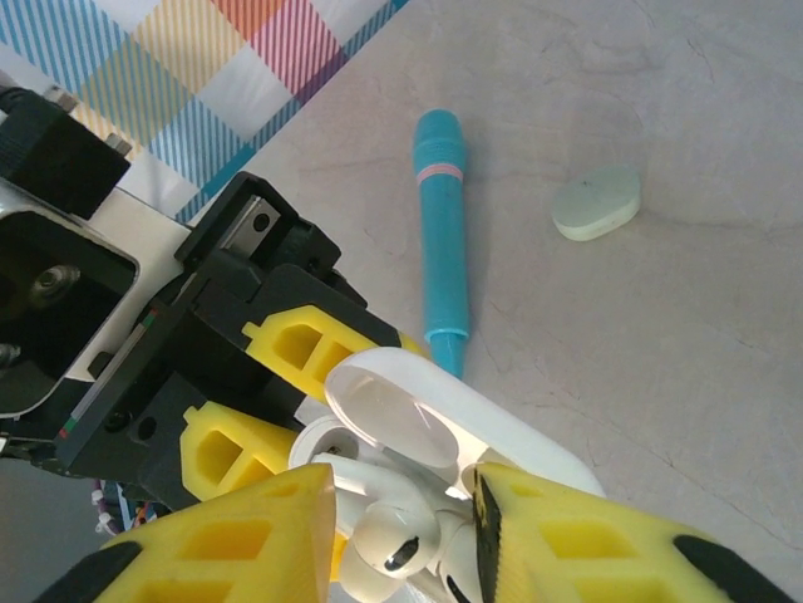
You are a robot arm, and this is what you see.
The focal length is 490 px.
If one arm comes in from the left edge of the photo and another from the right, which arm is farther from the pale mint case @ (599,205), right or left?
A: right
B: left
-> B
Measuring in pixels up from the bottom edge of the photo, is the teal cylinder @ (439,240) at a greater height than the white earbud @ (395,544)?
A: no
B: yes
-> B
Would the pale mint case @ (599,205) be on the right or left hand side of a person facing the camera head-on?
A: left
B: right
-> A
